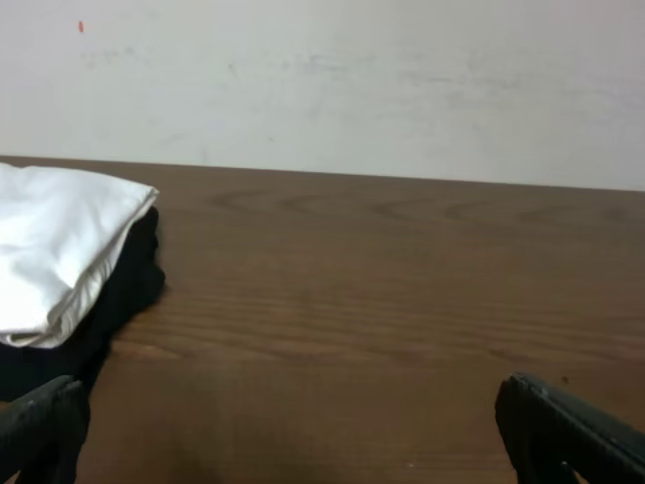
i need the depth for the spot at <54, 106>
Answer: 544 mm
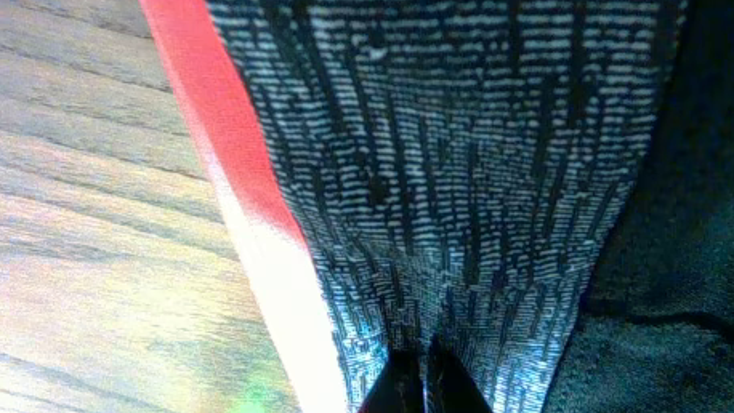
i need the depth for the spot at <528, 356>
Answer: 92 mm
